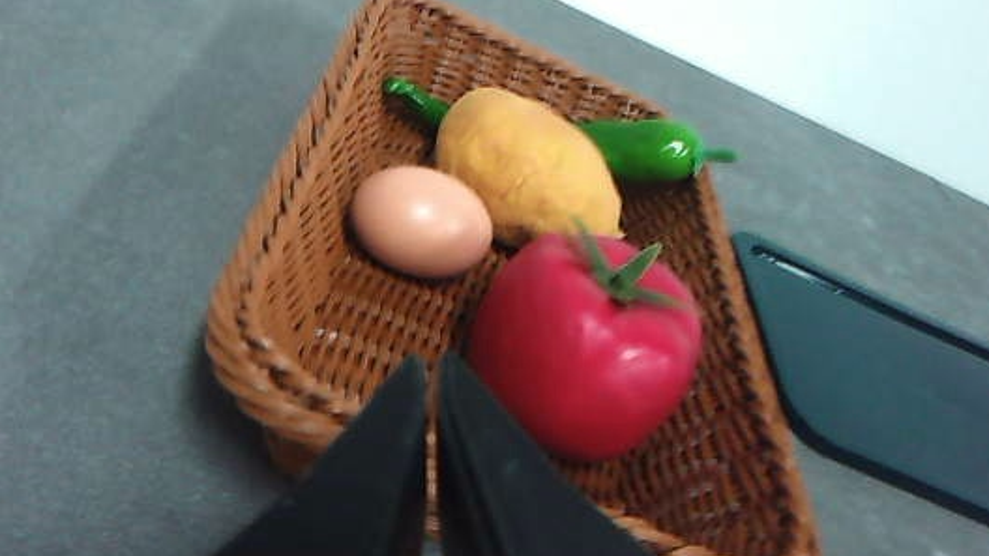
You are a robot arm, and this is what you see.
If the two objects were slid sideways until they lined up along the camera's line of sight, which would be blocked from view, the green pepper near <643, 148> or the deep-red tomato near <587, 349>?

The green pepper

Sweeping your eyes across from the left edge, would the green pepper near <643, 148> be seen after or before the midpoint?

After

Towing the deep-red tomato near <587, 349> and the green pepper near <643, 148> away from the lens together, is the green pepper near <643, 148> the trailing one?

No

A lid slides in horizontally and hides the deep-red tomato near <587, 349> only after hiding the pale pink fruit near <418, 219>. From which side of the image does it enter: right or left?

Left

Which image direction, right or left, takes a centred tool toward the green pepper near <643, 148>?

Right

